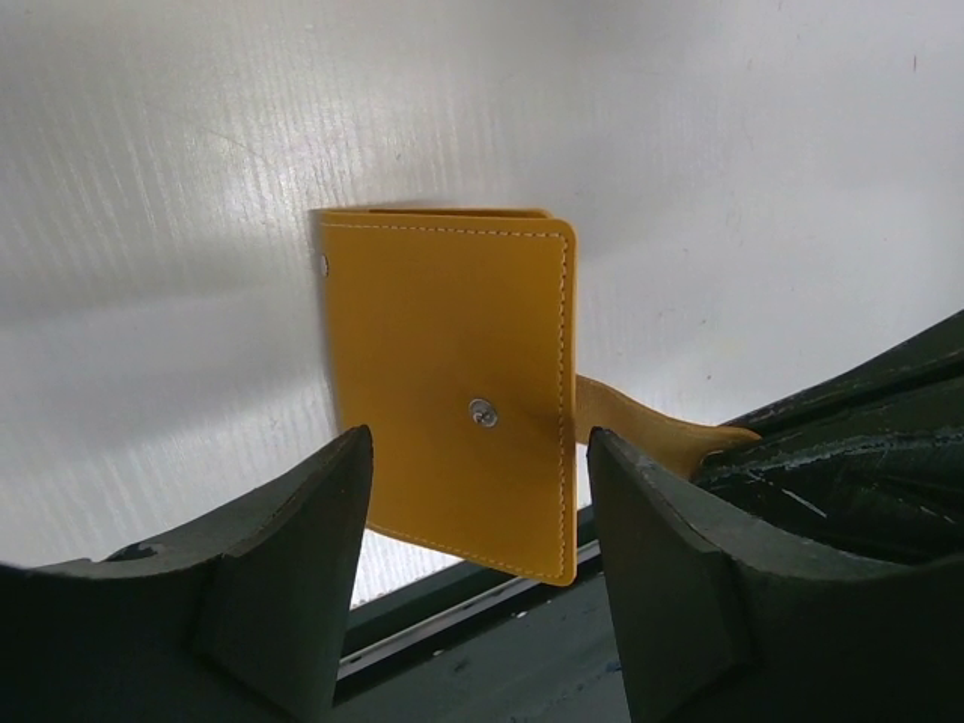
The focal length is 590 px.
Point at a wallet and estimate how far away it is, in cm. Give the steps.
Position in the image: (452, 392)
Opposite edges: (321, 210), (576, 496)
Size in pixels = sqrt((576 - 321)^2 + (496 - 210)^2) = 383 px
True size: about 11.0 cm
Depth = focal length * true size / size in pixels = 590 * 11.0 / 383 = 16.9 cm
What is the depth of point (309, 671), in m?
0.095
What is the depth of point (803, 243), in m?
0.284
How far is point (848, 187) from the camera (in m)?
0.288
